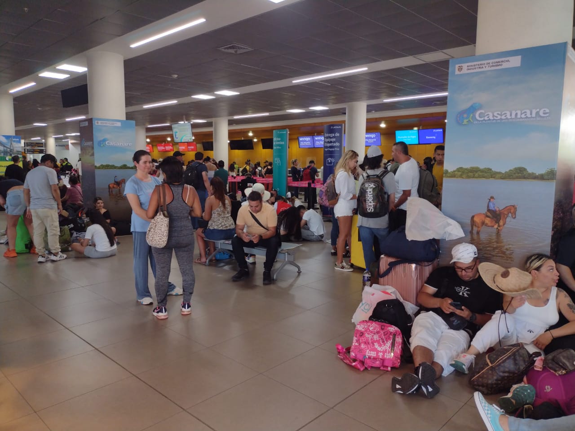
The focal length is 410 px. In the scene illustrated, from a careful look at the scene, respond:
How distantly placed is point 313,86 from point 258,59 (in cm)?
326

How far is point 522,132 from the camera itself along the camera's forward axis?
3.21 meters

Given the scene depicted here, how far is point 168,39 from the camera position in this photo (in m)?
7.43

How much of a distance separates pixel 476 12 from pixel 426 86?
18.3 ft

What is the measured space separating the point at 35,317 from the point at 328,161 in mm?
9024

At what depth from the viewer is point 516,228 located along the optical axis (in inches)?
129

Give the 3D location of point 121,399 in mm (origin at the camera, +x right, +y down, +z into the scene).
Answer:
(-1063, 1175, 2600)

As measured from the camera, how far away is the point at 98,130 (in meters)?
7.87

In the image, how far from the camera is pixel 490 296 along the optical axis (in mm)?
3232

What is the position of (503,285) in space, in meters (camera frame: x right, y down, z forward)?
(1.63, 0.53, 3.06)

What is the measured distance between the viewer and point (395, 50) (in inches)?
311

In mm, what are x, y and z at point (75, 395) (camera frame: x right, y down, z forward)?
(-1371, 1165, 2635)

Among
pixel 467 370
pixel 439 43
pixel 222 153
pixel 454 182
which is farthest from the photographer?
pixel 222 153

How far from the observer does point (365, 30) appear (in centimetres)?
666

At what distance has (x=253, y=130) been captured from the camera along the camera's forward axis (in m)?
24.2

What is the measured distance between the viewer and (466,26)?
6441mm

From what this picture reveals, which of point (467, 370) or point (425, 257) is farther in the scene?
point (425, 257)

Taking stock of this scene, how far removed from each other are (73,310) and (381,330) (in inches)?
122

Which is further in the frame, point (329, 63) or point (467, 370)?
point (329, 63)

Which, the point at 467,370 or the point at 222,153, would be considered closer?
the point at 467,370

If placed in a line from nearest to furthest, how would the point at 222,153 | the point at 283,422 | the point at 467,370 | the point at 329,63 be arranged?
the point at 283,422 < the point at 467,370 < the point at 329,63 < the point at 222,153

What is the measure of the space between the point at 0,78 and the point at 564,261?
12653 mm

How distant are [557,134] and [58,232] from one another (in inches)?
261
